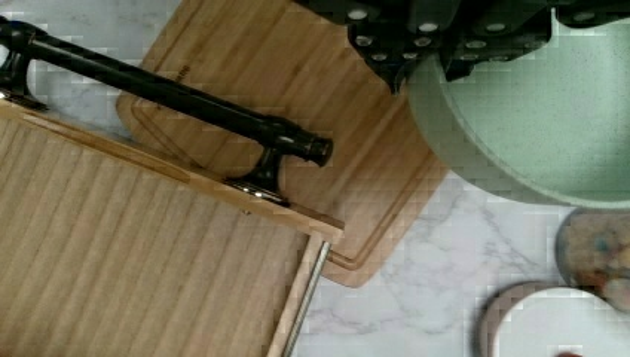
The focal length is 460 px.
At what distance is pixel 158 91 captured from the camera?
36.6 cm

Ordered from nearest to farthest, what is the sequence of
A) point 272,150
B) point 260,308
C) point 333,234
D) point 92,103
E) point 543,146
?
point 543,146 < point 333,234 < point 272,150 < point 260,308 < point 92,103

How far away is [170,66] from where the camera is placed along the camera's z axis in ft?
1.422

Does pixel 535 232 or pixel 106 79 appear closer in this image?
pixel 106 79

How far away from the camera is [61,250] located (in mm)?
426

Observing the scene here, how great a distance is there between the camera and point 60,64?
0.374 meters

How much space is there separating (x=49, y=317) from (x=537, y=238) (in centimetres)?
45.8

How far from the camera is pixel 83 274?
1.388ft

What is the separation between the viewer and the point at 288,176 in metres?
0.426

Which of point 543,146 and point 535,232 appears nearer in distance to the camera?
point 543,146

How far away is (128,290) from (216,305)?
82 mm

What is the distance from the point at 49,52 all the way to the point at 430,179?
33.8 centimetres

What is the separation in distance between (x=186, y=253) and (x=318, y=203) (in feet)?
0.421

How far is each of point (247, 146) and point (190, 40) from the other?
113mm

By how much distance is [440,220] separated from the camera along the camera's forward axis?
437 millimetres

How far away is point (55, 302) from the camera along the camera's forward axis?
424mm

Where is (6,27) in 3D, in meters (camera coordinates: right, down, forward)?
(-0.256, -0.118, 0.370)

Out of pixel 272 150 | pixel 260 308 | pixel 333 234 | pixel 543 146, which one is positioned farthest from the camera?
pixel 260 308

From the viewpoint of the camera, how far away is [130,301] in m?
0.419

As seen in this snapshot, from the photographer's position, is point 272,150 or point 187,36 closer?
point 272,150

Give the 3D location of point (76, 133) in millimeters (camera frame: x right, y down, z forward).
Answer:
(-190, -31, 357)

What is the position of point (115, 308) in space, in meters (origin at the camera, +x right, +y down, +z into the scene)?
(-0.188, 0.123, 0.419)

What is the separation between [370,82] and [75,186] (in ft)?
0.950
